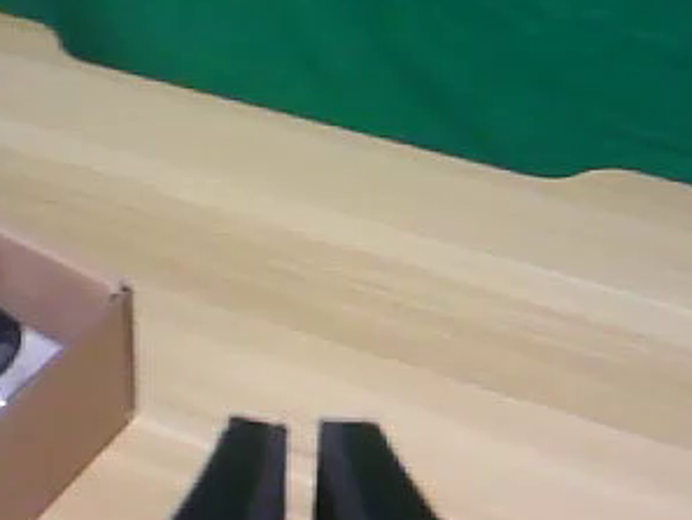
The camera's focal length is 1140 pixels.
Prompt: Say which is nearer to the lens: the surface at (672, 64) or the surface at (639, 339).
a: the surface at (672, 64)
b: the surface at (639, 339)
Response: b

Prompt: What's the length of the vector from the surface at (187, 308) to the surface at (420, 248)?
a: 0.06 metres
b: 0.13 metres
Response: b

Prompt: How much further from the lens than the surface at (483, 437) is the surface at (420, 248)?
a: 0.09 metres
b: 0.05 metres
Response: a

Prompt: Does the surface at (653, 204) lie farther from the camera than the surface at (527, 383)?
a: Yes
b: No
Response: a

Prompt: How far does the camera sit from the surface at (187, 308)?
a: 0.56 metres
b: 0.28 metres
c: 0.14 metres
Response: a

